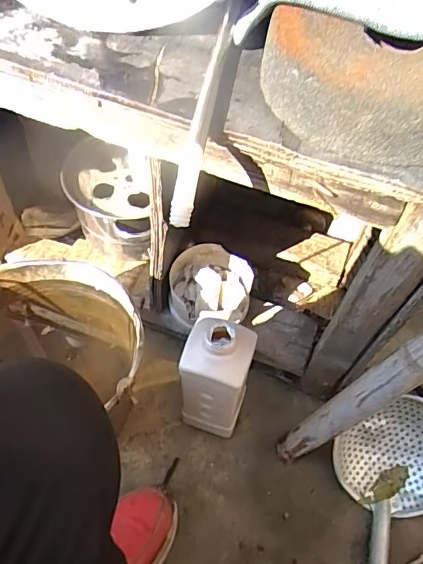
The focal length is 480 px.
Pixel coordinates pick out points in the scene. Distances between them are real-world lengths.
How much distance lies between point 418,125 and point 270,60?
13.7 cm

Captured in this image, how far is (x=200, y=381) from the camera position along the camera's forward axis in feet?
1.82

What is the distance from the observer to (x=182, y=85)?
0.44 meters

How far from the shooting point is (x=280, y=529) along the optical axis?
63.8 centimetres

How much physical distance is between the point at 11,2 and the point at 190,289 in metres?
0.42

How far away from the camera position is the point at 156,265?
637 mm

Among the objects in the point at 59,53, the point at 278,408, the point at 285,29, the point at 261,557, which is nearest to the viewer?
the point at 285,29

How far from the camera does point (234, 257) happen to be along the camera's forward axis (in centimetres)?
73.0

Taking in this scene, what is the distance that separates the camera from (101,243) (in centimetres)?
79.2

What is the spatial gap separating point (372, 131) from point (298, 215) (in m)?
0.51

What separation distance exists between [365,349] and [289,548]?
282mm

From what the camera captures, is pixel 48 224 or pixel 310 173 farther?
pixel 48 224

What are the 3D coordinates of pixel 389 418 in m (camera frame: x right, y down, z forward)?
(0.253, 0.194, 0.679)

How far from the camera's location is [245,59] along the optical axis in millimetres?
478

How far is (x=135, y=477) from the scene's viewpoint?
66.7 centimetres

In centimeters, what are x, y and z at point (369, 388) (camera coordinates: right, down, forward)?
(17.6, 11.9, 53.3)

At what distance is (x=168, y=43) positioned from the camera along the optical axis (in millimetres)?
473

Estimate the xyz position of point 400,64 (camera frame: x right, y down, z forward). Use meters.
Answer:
(0.155, -0.179, 0.396)

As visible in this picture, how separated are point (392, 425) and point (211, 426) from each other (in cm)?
25.7

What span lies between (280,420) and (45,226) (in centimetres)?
53.3

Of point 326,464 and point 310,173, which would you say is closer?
point 310,173

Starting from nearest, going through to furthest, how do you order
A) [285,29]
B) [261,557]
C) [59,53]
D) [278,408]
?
[285,29] < [59,53] < [261,557] < [278,408]

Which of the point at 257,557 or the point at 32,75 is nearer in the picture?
the point at 32,75
